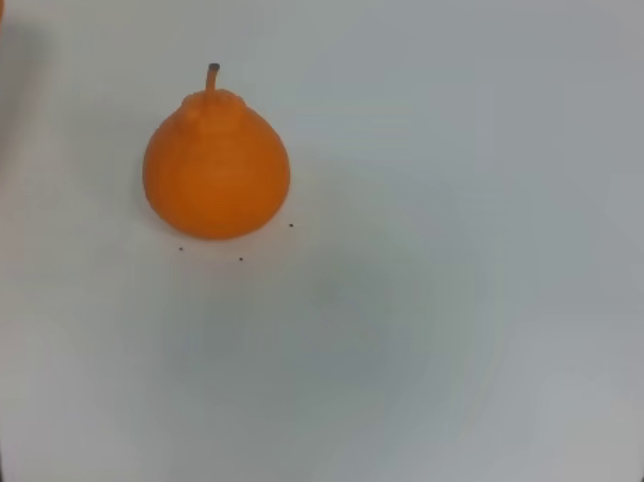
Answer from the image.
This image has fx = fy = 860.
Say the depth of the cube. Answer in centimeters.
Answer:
Not in the image.
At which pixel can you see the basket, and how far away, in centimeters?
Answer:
Can't see any basket.
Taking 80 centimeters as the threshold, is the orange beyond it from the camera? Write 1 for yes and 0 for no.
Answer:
0
